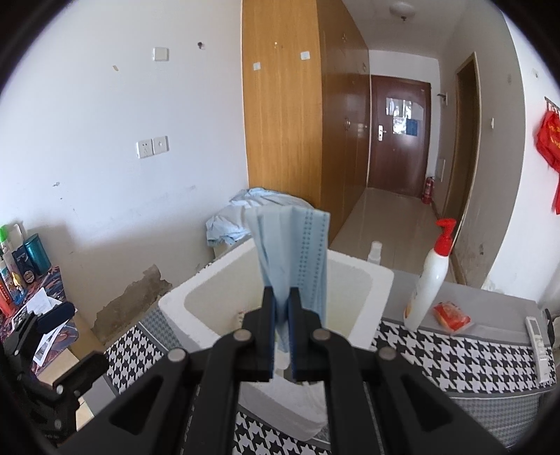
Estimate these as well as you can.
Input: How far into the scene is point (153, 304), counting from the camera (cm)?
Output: roughly 106.2 centimeters
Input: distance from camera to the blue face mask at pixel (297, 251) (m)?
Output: roughly 0.116 meters
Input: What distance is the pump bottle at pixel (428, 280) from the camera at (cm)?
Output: roughly 25.7 centimeters
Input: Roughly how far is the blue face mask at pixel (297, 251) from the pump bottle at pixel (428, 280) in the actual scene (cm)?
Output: roughly 25.8 centimeters
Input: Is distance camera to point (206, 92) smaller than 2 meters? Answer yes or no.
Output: yes
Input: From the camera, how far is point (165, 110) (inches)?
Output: roughly 33.5 inches
